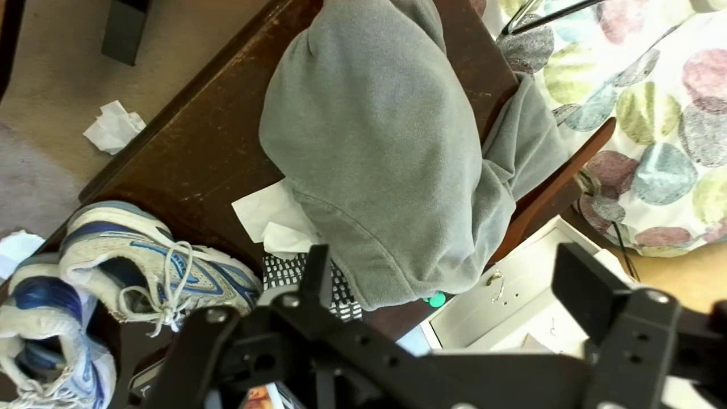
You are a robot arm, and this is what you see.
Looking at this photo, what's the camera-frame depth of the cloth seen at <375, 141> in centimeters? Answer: ~42 centimetres
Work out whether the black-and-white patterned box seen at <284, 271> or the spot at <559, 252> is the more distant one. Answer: the black-and-white patterned box seen at <284, 271>
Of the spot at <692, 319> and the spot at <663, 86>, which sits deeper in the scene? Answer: the spot at <663, 86>
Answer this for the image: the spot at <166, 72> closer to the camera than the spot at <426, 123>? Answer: no
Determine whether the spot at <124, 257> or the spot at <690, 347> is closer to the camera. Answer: the spot at <690, 347>
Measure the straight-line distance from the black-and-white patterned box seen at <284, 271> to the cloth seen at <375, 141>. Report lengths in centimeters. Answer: ~25 centimetres
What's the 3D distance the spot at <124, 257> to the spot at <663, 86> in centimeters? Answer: ~104 centimetres
